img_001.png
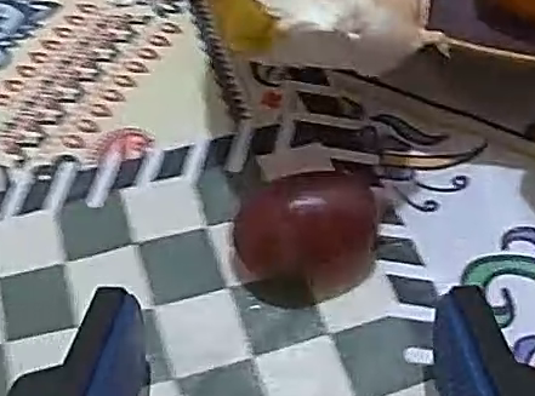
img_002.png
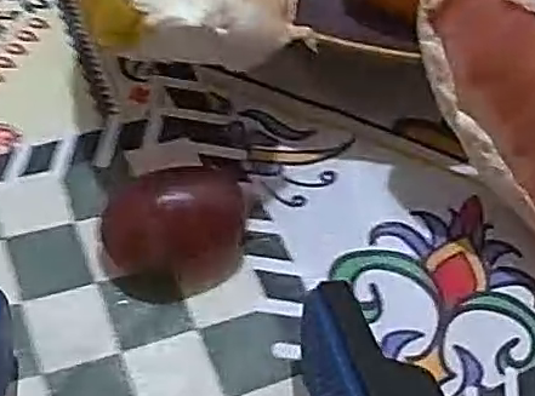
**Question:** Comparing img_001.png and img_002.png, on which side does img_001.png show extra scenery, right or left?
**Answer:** left

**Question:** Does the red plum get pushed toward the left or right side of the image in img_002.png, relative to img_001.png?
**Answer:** left

